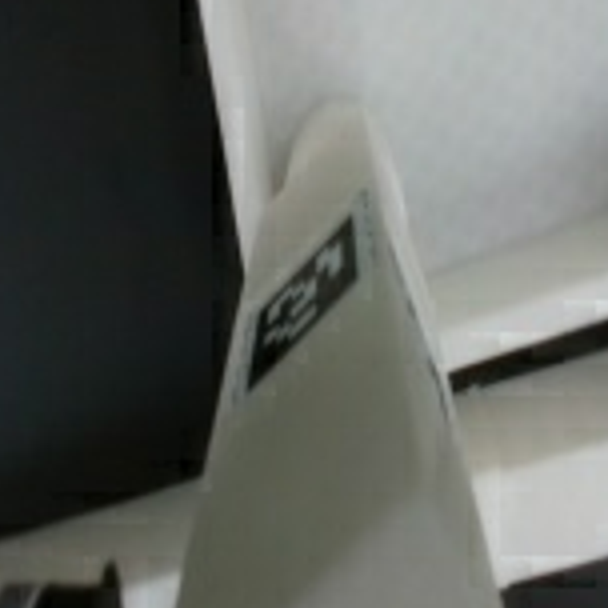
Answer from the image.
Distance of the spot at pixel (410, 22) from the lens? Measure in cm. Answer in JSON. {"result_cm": 17.8}
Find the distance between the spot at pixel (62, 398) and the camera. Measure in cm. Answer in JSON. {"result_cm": 20.7}
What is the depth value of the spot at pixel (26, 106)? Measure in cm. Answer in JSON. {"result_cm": 18.8}
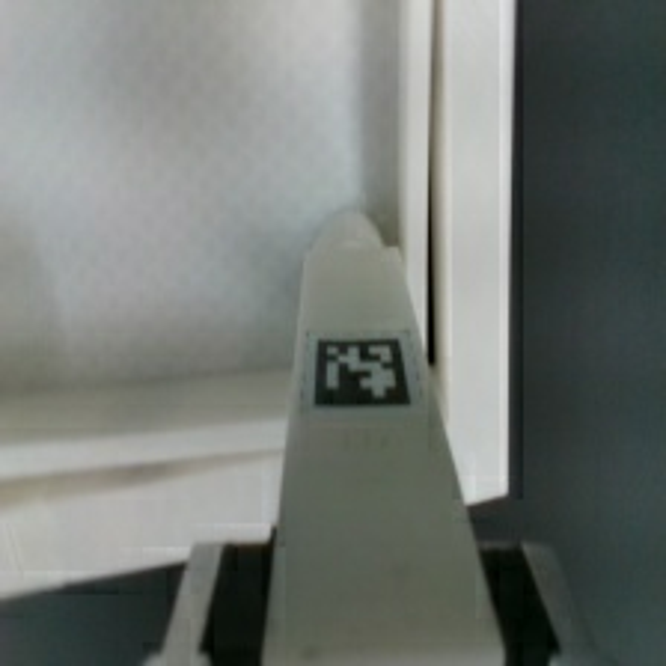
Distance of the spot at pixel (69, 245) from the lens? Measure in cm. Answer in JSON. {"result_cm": 18.2}
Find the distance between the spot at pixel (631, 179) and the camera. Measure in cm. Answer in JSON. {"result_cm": 17.6}
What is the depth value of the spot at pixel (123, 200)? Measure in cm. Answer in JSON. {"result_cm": 17.9}
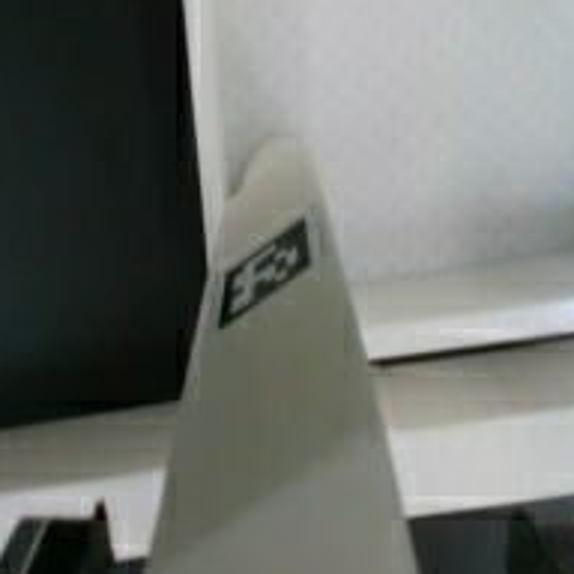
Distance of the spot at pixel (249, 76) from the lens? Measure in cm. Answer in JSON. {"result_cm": 17.4}
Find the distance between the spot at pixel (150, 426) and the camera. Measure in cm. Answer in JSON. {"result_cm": 19.1}
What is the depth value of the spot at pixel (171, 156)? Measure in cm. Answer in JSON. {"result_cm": 17.9}
